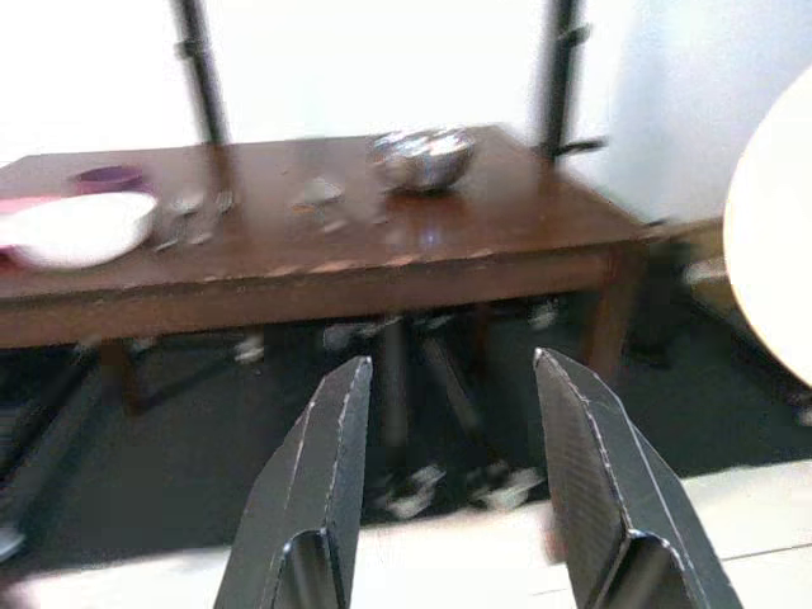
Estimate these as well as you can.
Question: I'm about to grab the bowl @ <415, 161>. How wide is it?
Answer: To fit around the bowl @ <415, 161>, the fingers should spread 14.1 cm.

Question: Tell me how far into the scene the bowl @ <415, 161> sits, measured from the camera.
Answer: From the viewpoint of this photo, the bowl @ <415, 161> is 70.3 cm away.

